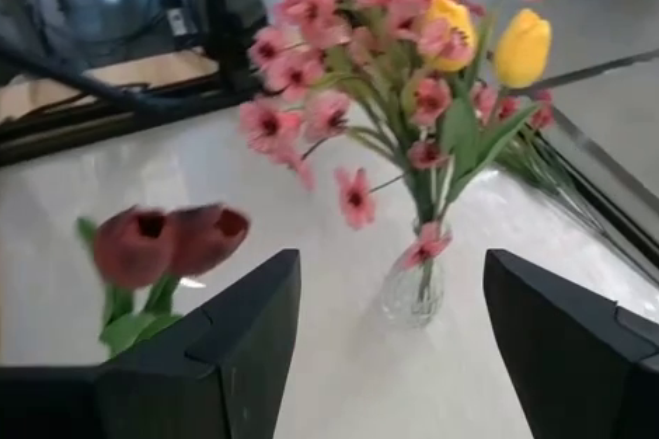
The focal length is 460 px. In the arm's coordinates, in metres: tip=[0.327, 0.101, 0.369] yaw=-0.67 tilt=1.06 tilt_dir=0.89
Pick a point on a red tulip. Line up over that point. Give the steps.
Red tulip: at (133, 246)
Spot straight below the gripper: below the image
Gap right in the image ≈ -0.099 m
Gap up in the image ≈ 0.045 m
Image right, in the arm's axes = (cos(yaw), sin(yaw)) = (cos(-0.67), sin(-0.67)) = (0.784, -0.621)
Image up, in the arm's axes = (-sin(yaw), cos(yaw)) = (0.621, 0.784)
Move = gap right × image right + gap up × image up = -0.099 × (0.784, -0.621) + 0.045 × (0.621, 0.784) = (-0.050, 0.097) m
Target = tip + move = (0.327, 0.101) + (-0.050, 0.097) = (0.277, 0.198) m
Length of the move = √((-0.050)² + 0.097²) = 0.109 m
Lined up already (within 0.02 m)? 0.109 ≥ 0.02, so no
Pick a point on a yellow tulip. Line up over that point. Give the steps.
Yellow tulip: at (523, 45)
Spot straight below the gripper: below the image
Gap right in the image ≈ 0.093 m
Gap up in the image ≈ 0.204 m
Image right, in the arm's axes = (cos(yaw), sin(yaw)) = (cos(-0.67), sin(-0.67)) = (0.784, -0.621)
Image up, in the arm's axes = (-sin(yaw), cos(yaw)) = (0.621, 0.784)
Move = gap right × image right + gap up × image up = 0.093 × (0.784, -0.621) + 0.204 × (0.621, 0.784) = (0.200, 0.102) m
Target = tip + move = (0.327, 0.101) + (0.200, 0.102) = (0.527, 0.203) m
Length of the move = √(0.200² + 0.102²) = 0.225 m
Lined up already (within 0.02 m)? 0.225 ≥ 0.02, so no
